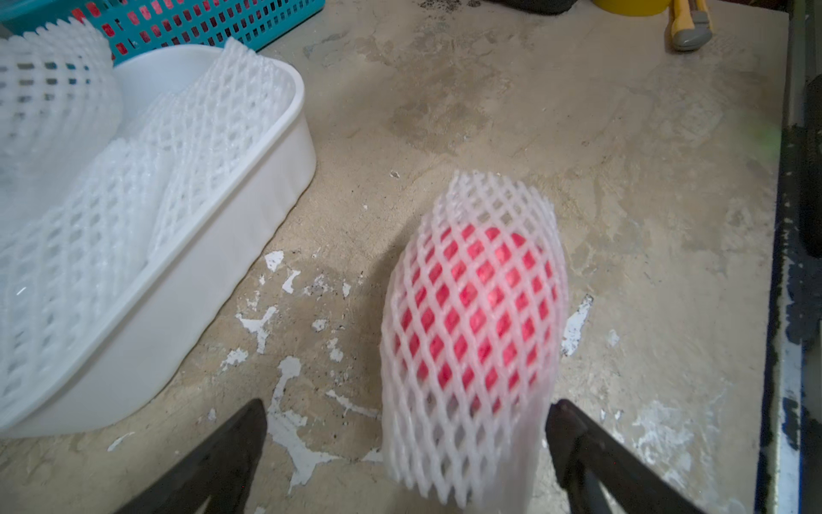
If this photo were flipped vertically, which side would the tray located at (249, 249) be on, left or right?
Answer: Left.
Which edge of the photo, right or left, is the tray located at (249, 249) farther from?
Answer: Right.
